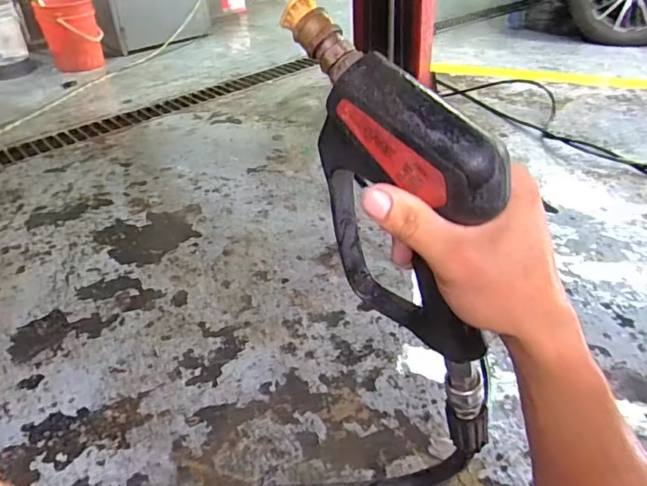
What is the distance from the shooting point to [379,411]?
1051 mm

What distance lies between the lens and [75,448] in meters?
1.02

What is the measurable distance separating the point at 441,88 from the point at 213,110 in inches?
39.97

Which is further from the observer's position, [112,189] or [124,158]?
[124,158]

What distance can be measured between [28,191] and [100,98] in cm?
84.0

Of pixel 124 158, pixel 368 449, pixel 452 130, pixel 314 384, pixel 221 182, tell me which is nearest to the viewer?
pixel 452 130

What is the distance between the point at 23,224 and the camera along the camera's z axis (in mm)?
1638

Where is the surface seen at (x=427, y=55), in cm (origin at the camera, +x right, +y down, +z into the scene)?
(36.5, -66.0, 177.0)

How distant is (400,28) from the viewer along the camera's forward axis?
1.72 meters

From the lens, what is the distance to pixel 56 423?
3.499 feet

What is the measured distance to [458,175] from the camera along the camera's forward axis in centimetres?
24.7

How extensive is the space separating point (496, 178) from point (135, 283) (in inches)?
50.61

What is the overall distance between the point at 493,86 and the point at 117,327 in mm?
1842

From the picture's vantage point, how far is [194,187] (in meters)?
1.77

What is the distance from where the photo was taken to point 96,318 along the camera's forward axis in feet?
4.26

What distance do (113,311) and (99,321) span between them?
0.130 ft

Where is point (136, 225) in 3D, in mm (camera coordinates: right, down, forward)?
(-579, -55, 1608)

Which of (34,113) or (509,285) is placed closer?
(509,285)

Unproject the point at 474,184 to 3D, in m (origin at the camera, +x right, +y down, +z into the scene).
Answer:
(0.074, -0.029, 0.248)

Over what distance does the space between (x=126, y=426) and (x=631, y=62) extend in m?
2.59

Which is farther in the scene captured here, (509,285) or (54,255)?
(54,255)

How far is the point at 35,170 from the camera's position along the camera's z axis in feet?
6.29

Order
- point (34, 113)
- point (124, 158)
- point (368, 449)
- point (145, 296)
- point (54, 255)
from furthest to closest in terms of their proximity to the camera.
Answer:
1. point (34, 113)
2. point (124, 158)
3. point (54, 255)
4. point (145, 296)
5. point (368, 449)
